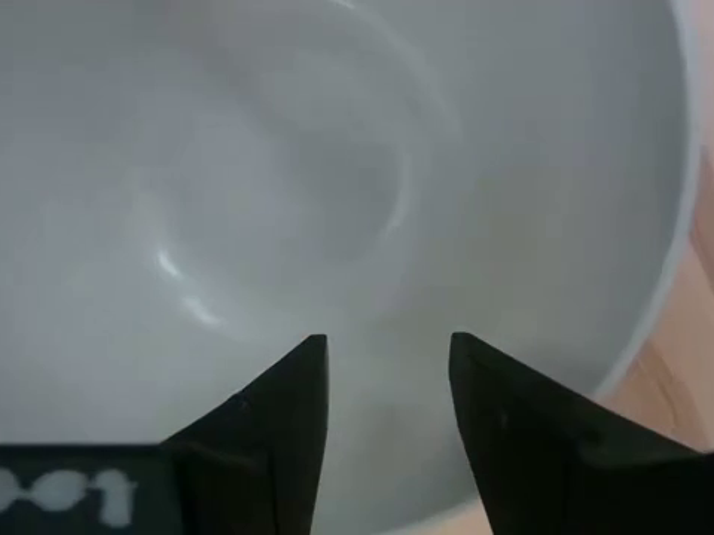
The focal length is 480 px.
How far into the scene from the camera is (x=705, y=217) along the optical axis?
0.161 m

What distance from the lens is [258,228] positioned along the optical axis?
0.169 metres

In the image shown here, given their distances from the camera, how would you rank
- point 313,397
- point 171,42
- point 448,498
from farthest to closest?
point 171,42, point 448,498, point 313,397

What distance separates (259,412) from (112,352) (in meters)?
0.105

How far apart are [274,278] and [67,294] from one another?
6.6cm

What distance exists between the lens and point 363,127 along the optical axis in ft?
0.541

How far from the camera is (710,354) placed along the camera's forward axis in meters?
0.163

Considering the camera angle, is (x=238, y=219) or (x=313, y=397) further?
(x=238, y=219)

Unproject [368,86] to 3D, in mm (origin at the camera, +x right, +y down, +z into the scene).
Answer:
(4, -61, 164)

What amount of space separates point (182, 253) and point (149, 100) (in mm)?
53

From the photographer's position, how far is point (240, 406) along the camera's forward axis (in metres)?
0.070

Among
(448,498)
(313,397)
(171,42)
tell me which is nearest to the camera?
(313,397)

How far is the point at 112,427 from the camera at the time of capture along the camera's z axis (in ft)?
0.454

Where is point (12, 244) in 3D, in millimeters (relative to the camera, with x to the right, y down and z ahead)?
(-105, -7, 144)

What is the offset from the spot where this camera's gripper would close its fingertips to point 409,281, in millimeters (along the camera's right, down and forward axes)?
(10, -15, 57)

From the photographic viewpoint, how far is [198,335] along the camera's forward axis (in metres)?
0.165

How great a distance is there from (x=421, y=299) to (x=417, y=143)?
5.3cm

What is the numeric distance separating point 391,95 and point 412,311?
73mm

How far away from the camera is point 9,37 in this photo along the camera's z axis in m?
0.135

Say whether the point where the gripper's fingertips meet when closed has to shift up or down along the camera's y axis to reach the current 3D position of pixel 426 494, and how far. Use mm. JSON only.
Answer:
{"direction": "down", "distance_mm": 35}

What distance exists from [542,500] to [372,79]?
13.8 centimetres

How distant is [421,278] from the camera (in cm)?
16.6

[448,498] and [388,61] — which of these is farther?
[388,61]

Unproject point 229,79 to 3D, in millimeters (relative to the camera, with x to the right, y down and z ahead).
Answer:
(-43, -64, 164)

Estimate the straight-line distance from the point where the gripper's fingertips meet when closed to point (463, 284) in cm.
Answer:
5.8

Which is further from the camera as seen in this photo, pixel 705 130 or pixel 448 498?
pixel 705 130

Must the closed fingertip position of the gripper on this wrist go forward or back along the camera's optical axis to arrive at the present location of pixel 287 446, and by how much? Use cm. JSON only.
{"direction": "back", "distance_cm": 4.4}
